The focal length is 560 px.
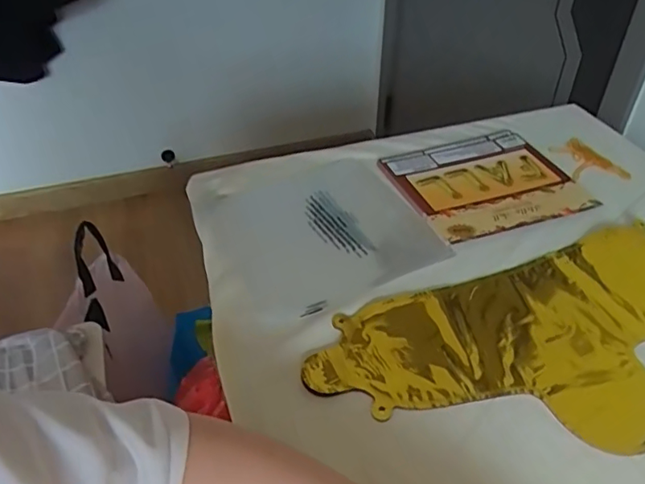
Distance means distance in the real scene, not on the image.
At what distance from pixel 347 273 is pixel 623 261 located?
0.915 feet

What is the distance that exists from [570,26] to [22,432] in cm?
117.4

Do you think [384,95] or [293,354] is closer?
[293,354]

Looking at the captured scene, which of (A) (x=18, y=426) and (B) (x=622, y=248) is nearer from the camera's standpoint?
(A) (x=18, y=426)

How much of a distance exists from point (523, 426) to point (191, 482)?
24.7 centimetres

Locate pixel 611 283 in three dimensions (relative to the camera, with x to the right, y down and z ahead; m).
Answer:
(0.286, 0.041, 0.549)

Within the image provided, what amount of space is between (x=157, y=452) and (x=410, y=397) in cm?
20.5

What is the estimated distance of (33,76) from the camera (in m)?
1.519

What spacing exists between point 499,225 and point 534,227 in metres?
0.037

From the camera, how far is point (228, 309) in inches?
20.47

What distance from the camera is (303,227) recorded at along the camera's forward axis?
605 mm

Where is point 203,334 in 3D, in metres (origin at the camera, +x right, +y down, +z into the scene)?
(-0.248, 0.193, 1.165)

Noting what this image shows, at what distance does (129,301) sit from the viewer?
1289mm

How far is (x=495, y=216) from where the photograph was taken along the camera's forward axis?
0.609 m

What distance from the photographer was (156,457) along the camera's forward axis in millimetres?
310

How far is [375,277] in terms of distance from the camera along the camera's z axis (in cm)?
53.9

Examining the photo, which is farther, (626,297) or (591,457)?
(626,297)

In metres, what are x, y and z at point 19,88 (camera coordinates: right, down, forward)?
(-0.852, -0.431, 1.565)

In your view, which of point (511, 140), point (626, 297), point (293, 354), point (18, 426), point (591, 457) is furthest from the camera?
point (511, 140)

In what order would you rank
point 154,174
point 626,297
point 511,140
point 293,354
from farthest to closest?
point 154,174 → point 511,140 → point 626,297 → point 293,354

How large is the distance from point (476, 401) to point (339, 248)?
0.692 ft

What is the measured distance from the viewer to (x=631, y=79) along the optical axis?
3.102ft

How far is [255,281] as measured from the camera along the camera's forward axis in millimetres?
542
